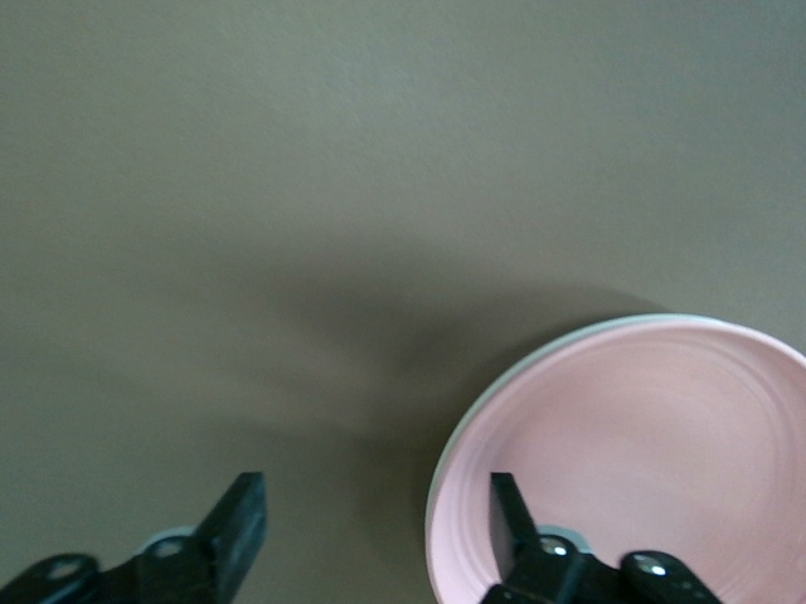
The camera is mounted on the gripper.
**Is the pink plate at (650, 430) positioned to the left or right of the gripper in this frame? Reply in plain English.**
Relative to the end effector, the pink plate at (650, 430) falls on the right.

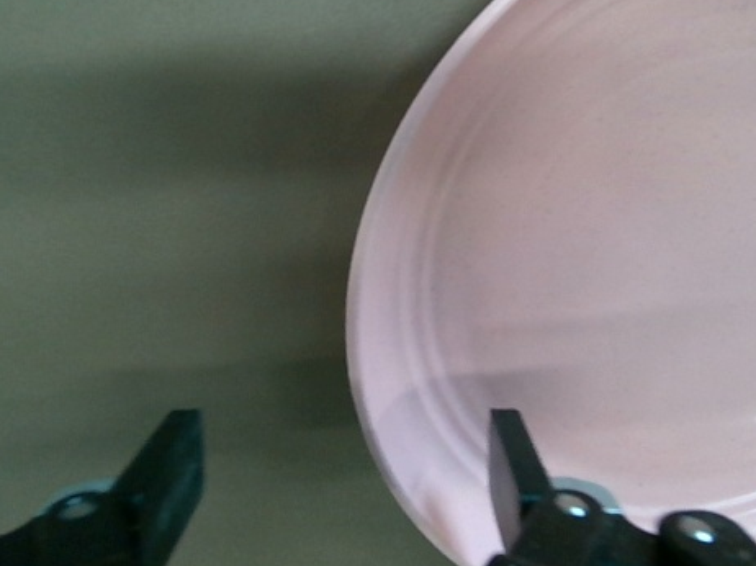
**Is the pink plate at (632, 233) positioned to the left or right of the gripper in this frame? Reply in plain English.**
Relative to the end effector, the pink plate at (632, 233) falls on the right.

